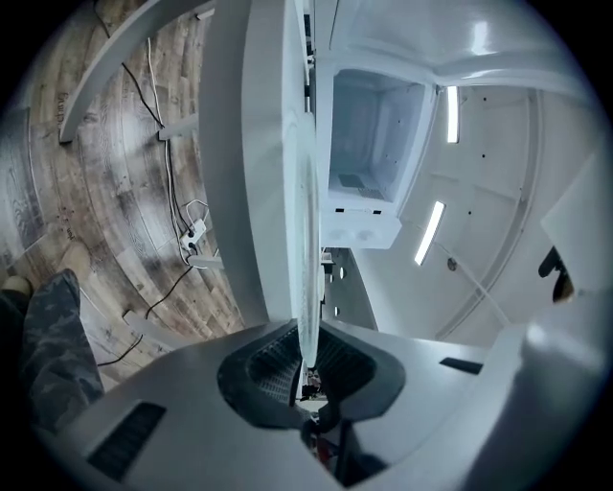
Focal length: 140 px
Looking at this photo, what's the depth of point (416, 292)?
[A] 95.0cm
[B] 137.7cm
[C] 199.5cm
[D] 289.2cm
[D] 289.2cm
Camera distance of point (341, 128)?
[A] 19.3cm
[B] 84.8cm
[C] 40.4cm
[C] 40.4cm
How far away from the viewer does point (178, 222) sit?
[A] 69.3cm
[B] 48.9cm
[A] 69.3cm
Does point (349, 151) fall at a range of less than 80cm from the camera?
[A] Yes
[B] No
[A] Yes
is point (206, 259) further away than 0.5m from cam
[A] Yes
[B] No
[A] Yes
